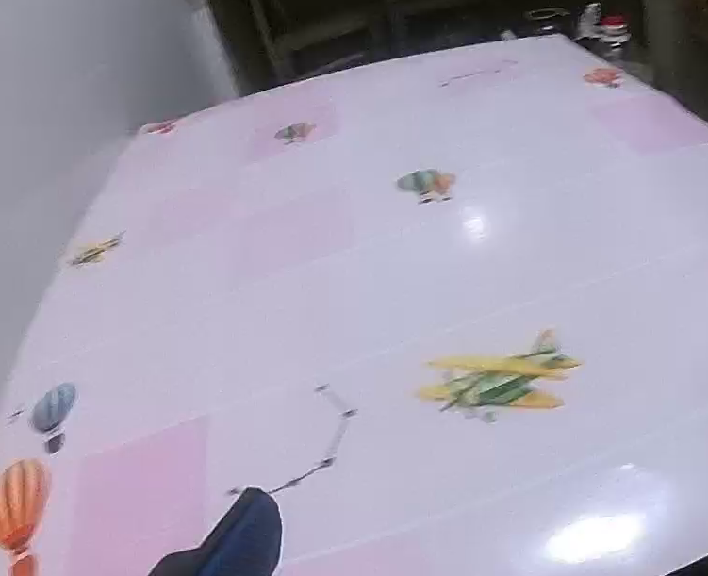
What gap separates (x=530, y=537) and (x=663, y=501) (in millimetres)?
50

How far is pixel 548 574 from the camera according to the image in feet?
0.555

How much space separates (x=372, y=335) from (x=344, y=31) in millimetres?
1547

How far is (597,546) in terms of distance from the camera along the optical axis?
0.170 m

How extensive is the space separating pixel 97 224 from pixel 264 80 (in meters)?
1.142

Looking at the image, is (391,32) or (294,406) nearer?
(294,406)

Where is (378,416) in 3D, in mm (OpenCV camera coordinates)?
(10, 56, 251)

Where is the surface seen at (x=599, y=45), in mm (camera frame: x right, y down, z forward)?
(483, -525, 1068)

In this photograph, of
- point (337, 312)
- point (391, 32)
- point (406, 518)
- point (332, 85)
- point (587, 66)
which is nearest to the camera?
point (406, 518)

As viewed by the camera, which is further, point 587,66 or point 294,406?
point 587,66

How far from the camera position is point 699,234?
0.271 meters

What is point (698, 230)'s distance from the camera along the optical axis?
27.2 centimetres

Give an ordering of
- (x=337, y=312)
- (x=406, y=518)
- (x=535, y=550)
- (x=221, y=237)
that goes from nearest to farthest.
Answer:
(x=535, y=550) < (x=406, y=518) < (x=337, y=312) < (x=221, y=237)

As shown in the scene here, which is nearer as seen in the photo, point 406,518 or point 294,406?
point 406,518

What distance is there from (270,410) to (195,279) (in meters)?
0.157

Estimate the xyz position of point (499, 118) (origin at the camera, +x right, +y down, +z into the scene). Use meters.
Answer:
(0.113, -0.141, 0.452)

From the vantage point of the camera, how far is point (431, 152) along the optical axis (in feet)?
1.435

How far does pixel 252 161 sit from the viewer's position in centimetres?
53.9

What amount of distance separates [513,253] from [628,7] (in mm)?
1490

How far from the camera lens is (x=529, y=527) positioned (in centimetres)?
18.5

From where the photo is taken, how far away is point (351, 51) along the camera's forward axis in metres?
1.665

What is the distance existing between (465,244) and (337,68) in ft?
4.951

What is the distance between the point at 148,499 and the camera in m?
0.261
